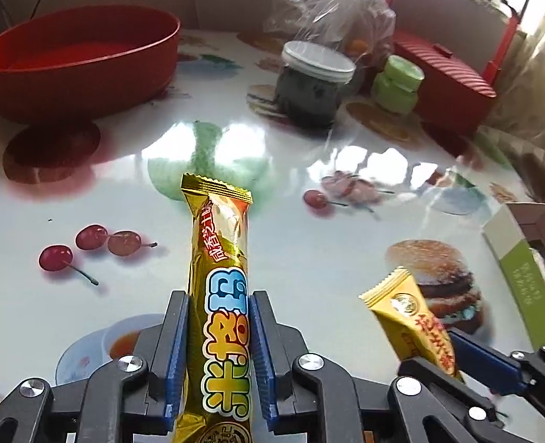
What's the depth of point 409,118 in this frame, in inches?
About 14.8in.
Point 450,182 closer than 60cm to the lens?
Yes.
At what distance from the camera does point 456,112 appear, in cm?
It's 38.0cm away.
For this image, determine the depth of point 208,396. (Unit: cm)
Estimated at 8.6cm.
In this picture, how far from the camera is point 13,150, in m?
Its depth is about 0.189m.
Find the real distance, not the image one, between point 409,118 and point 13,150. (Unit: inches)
approx 16.9in
